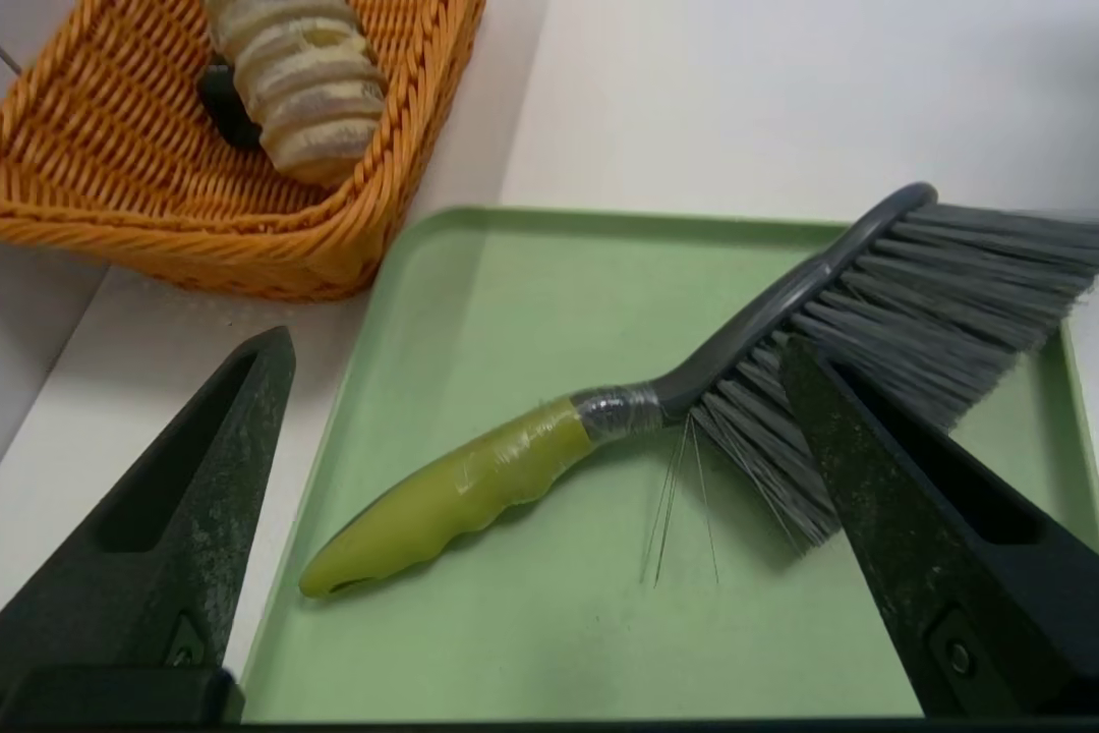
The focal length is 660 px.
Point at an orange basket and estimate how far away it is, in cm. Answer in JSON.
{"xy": [101, 174], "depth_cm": 31.4}
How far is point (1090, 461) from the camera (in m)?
0.213
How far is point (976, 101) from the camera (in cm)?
29.8
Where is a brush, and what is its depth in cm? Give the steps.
Position in the image: (942, 288)
Edges: (689, 356), (800, 546)
Size in the image = sqrt((800 - 689)**2 + (546 - 356)**2) = 220 px
True size ~ 7.5 cm
Depth = focal length * true size / size in the image = 660 * 7.5 / 220 = 22.5 cm
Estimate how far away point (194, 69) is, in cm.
35.7
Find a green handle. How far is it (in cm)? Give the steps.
Position in the image: (499, 471)
Edges: (299, 585), (582, 425)
Size in the image = sqrt((582 - 299)**2 + (585 - 425)**2) = 325 px
True size ~ 11.6 cm
Depth = focal length * true size / size in the image = 660 * 11.6 / 325 = 23.6 cm
